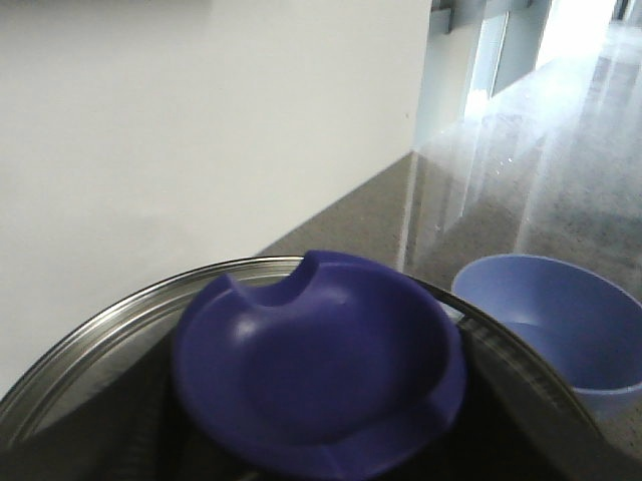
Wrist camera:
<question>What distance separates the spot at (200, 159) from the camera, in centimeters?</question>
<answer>The camera is 42.1 cm from the spot at (200, 159).</answer>
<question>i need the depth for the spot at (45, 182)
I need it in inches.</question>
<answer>It's 12.6 in away.</answer>
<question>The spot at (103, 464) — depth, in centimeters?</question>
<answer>I'd say 7.3 cm.</answer>
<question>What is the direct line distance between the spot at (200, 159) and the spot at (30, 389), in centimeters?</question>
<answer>My estimate is 29.3 cm.</answer>
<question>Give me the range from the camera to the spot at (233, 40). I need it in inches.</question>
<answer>Roughly 16.0 in.</answer>
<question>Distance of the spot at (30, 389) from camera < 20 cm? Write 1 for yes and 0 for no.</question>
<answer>1</answer>
